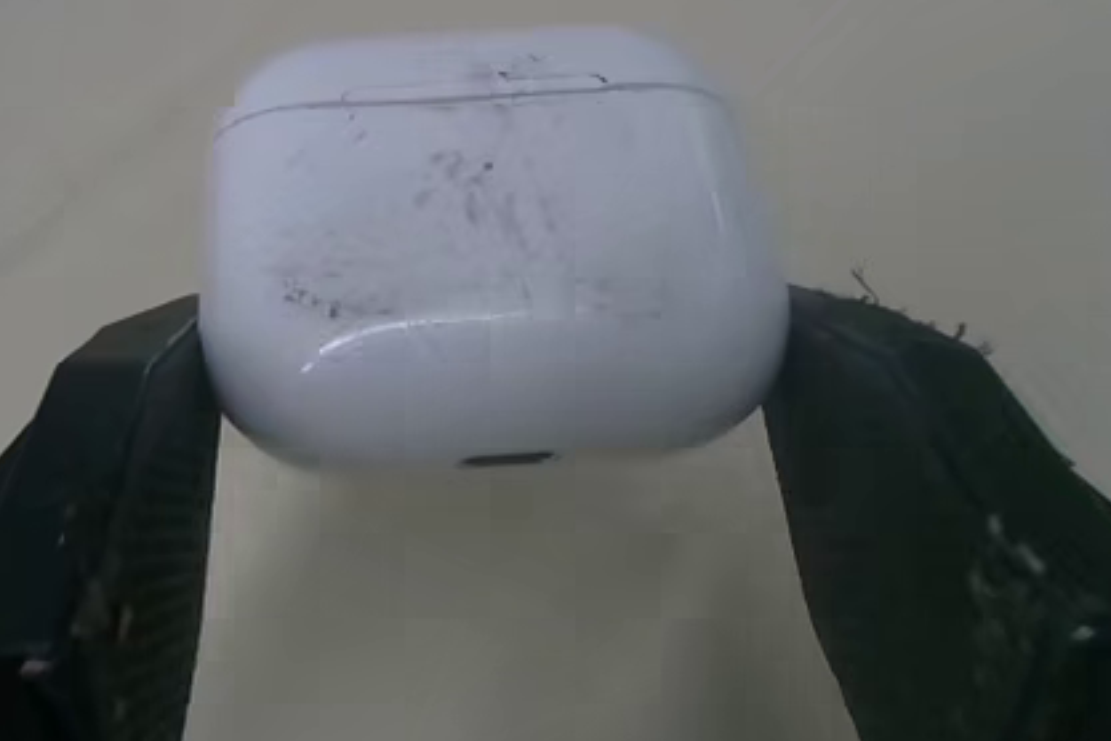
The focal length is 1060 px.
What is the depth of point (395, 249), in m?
0.087
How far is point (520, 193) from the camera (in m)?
0.090
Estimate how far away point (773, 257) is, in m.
0.089
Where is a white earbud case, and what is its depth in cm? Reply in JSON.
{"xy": [491, 249], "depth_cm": 8.7}
